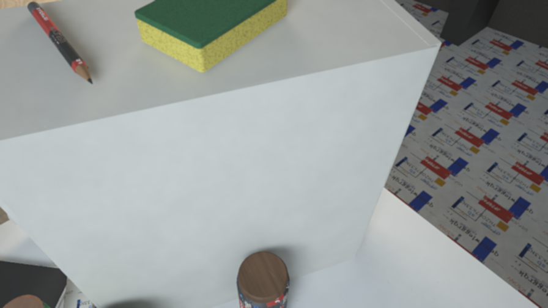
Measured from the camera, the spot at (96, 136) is 27.5 cm away.
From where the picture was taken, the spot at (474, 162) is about 196.1 cm away.
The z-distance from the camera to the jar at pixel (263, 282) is 46.2 cm.
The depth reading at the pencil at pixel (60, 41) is 30.8 cm.
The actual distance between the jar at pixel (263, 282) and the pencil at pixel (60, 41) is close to 33.0 cm.
